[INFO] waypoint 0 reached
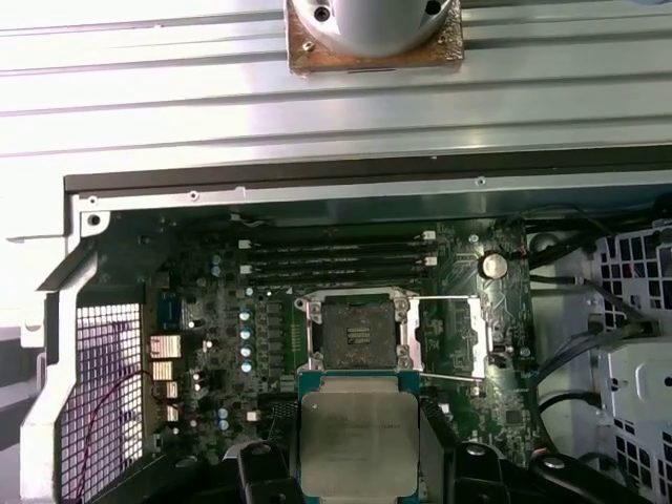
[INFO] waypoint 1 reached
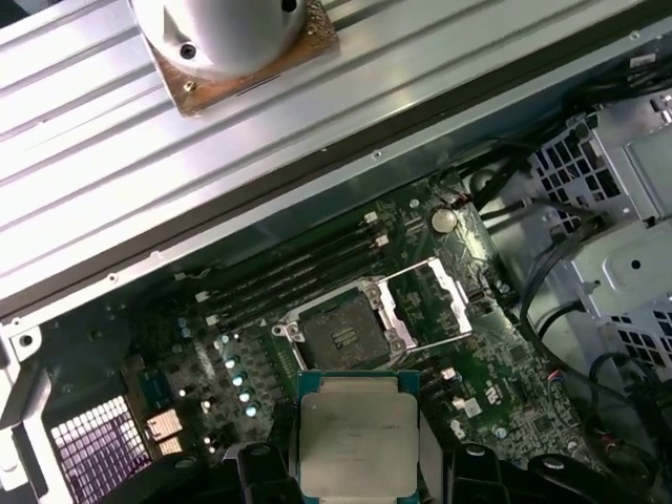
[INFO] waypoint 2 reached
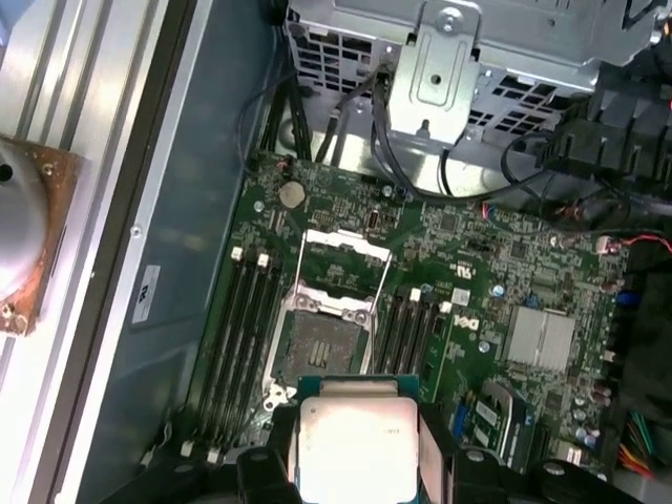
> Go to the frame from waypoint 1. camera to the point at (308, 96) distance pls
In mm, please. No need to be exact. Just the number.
374
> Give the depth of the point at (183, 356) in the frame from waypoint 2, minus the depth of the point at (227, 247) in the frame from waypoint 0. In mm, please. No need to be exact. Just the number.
-52
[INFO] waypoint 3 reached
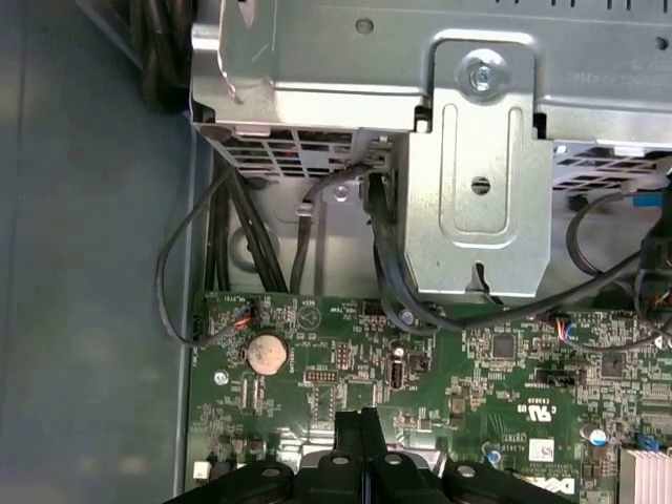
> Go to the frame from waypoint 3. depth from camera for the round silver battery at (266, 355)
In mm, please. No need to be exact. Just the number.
210
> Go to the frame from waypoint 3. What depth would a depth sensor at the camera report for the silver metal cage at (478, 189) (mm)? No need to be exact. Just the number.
138
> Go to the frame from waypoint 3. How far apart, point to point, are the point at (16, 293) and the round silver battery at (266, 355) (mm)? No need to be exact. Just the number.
128
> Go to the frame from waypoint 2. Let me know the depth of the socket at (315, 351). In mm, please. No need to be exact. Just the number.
317
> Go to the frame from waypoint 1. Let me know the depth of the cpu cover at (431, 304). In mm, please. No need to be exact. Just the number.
339
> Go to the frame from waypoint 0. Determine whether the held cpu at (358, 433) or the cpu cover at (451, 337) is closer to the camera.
held cpu
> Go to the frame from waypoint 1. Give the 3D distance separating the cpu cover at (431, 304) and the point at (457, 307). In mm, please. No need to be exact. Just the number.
46
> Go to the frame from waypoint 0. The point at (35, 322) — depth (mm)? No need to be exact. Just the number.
213
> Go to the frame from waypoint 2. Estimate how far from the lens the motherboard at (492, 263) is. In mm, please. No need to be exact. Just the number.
322
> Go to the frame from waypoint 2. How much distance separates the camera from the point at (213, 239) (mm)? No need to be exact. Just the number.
298
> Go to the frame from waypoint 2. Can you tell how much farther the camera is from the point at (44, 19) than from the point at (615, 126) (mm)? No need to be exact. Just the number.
109
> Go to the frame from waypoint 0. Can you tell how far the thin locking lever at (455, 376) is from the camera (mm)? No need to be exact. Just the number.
337
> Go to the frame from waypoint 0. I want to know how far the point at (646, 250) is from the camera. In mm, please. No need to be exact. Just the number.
294
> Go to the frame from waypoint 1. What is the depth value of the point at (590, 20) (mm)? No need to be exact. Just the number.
369
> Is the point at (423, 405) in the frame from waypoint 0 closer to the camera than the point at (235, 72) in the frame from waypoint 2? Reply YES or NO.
YES
